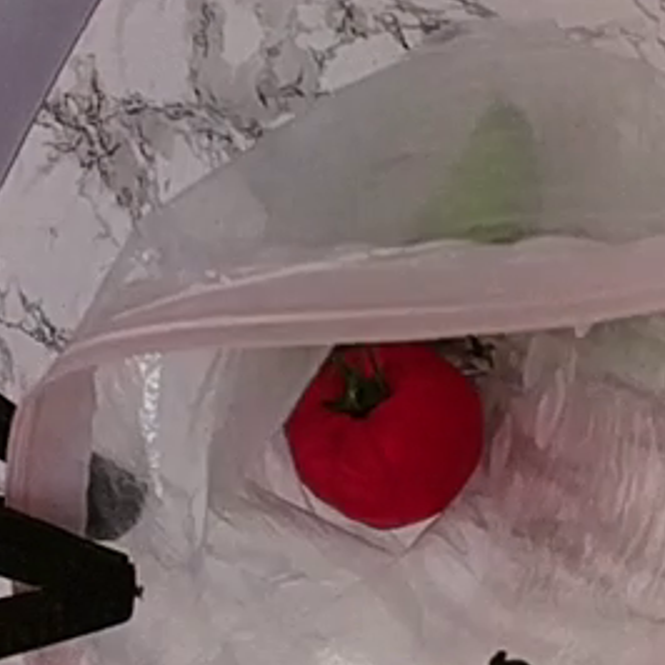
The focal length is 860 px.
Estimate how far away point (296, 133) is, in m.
0.449
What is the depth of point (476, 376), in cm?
37.0
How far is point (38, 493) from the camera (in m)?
0.164
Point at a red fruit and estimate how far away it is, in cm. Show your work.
Pixel: (383, 428)
Edge pixels: (338, 508), (439, 356)
Size in the image = sqrt((439 - 338)^2 + (508 - 356)^2) = 182 px
Actual size: about 7.1 cm
Depth = focal length * actual size / size in the image = 860 * 7.1 / 182 = 33.5 cm
